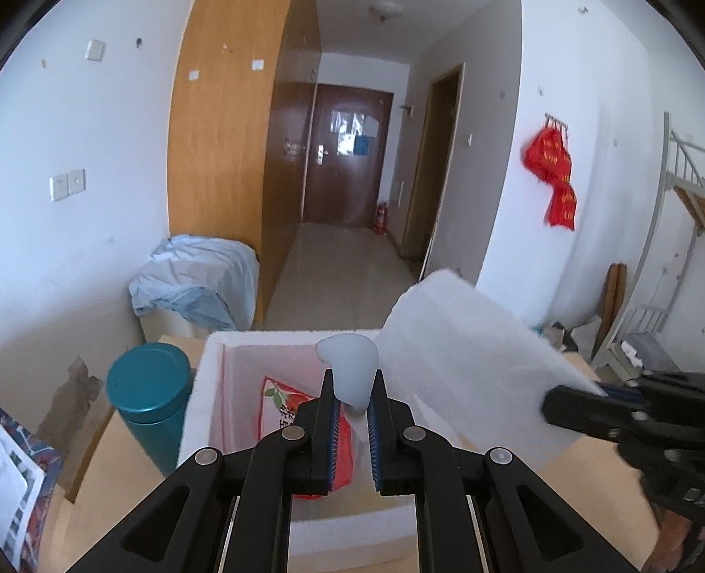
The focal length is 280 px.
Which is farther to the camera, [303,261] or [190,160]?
[303,261]

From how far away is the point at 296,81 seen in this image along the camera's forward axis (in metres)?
1.669

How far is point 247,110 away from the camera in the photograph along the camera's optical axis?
3.807 ft

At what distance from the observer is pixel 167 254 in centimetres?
125.1

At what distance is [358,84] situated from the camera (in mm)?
3099

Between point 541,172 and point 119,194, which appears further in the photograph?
point 541,172

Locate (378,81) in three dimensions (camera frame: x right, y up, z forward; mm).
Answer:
(345, 2771, 3090)

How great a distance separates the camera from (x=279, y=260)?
7.301ft

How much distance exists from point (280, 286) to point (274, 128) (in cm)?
122.1

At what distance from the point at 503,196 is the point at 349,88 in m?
2.920

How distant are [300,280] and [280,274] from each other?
188 mm

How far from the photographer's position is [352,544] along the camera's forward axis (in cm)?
9.3

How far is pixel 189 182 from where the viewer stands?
1.292 metres

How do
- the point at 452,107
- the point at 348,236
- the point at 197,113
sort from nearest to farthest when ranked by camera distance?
the point at 197,113
the point at 452,107
the point at 348,236

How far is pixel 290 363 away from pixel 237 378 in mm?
48

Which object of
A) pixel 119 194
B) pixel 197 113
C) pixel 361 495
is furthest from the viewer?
pixel 197 113

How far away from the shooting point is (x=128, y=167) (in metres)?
0.890

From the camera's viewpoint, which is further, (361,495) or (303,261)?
(303,261)

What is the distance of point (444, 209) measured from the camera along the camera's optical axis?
2.081 metres

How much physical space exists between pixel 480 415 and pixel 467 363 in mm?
27

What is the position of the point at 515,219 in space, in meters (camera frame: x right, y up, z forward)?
(0.928, 0.397, 1.406)

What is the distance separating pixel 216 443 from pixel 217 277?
113.6cm

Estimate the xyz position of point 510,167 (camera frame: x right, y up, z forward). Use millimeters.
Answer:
(853, 656, 1270)
